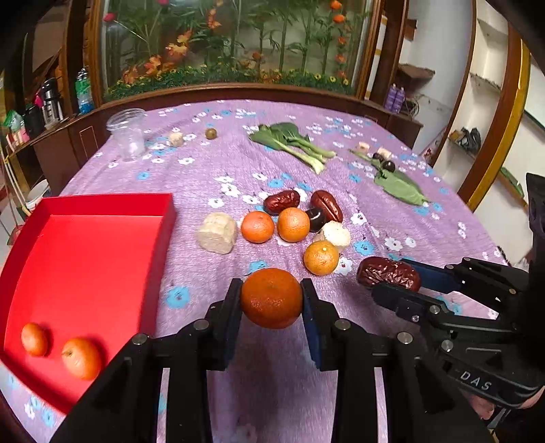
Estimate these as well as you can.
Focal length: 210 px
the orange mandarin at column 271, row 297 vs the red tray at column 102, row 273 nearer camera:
The orange mandarin
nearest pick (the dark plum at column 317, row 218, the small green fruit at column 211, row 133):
The dark plum
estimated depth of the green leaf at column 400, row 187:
32.1 centimetres
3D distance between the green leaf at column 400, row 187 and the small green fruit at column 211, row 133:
37.3 centimetres
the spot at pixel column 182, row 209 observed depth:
23.8 centimetres
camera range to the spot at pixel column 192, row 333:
7.1 centimetres
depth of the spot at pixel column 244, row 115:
51.0 centimetres
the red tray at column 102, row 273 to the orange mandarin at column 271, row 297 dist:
18.1 centimetres
